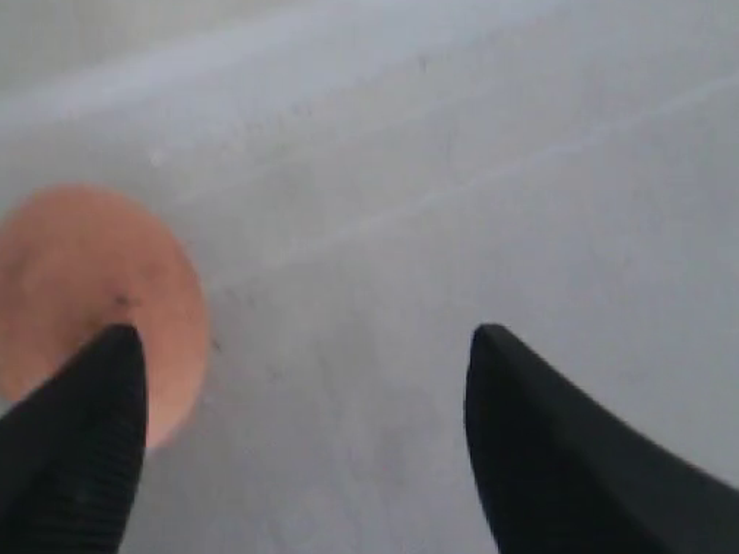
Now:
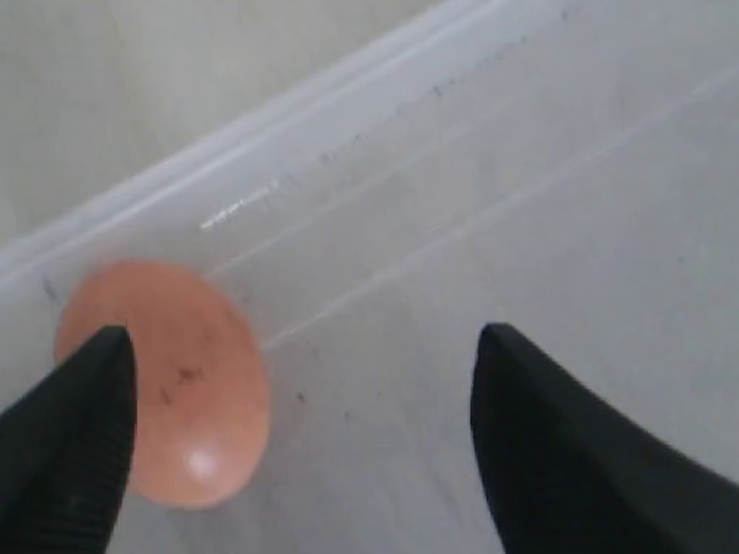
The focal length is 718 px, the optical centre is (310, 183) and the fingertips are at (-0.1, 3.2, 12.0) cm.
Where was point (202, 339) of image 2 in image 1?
[145, 271]
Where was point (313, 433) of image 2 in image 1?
[238, 389]
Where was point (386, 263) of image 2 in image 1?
[336, 227]
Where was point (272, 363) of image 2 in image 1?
[206, 311]
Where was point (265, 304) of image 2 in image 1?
[209, 249]
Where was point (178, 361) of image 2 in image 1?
[117, 288]
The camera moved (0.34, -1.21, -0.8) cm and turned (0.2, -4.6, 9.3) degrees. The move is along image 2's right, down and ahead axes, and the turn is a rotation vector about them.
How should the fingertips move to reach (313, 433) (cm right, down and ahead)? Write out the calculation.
In image 1: (238, 389)
Lens distortion: small
Corrected for the turn = (238, 389) rotated by (-0.2, 4.6, -9.3) degrees = (330, 395)
Shift in y = 395 − 433 = -38 px
Pixels from centre = 395 − 183 = 212 px
Depth = (focal length × move down − pixels from centre × move ahead) / shift = (718 × (-1.21) − 212 × (-0.8)) / (-38) = (-868.78 − (-169.6)) / (-38) = -699.18 / (-38) = 18.4 cm
Right of the camera = (x − centre x) × depth / focal length = (313 − 310) × 18.4 / 718 = 0.1 cm
Down from the camera = (y − centre y) × depth / focal length = (433 − 183) × 18.4 / 718 = 6.4 cm
Offset = (right, down, depth) − fingertips = (0.1, 6.4, 18.4) − (-0.1, 3.2, 12.0) = (0.2, 3.2, 6.4) cm
Between the fingers? no
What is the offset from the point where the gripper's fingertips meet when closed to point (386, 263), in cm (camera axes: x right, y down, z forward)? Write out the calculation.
In image 1: (336, 227)
Lens distortion: small
Corrected for the turn = (336, 227) rotated by (-0.2, 4.6, -9.3) degrees = (401, 220)
Shift in y = 220 − 263 = -43 px
Pixels from centre = 220 − 183 = 37 px
Depth = (focal length × move down − pixels from centre × move ahead) / shift = (718 × (-1.21) − 37 × (-0.8)) / (-43) = (-868.78 − (-29.6)) / (-43) = -839.18 / (-43) = 19.5 cm
Right of the camera = (x − centre x) × depth / focal length = (386 − 310) × 19.5 / 718 = 2.1 cm
Down from the camera = (y − centre y) × depth / focal length = (263 − 183) × 19.5 / 718 = 2.2 cm
Offset = (right, down, depth) − fingertips = (2.1, 2.2, 19.5) − (-0.1, 3.2, 12.0) = (2.2, -1.0, 7.5) cm
Between the fingers? no
